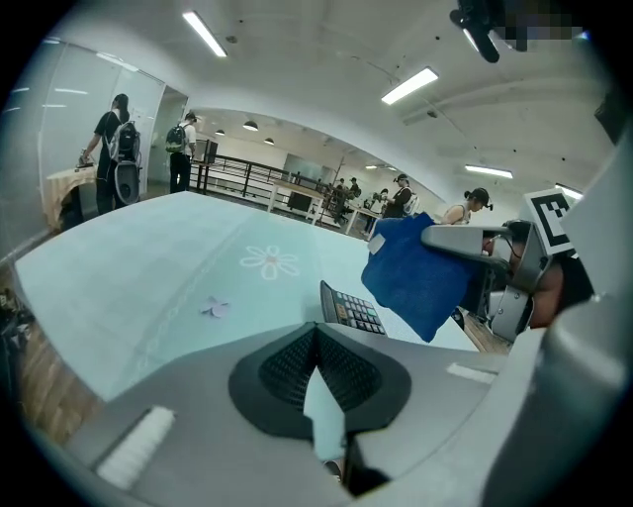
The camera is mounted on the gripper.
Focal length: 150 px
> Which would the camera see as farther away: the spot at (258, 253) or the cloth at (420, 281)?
spot at (258, 253)
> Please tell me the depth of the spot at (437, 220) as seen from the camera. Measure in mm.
4168
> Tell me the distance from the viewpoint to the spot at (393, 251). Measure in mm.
189
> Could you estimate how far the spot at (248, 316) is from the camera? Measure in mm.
212
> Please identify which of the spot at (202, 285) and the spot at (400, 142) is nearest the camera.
spot at (202, 285)
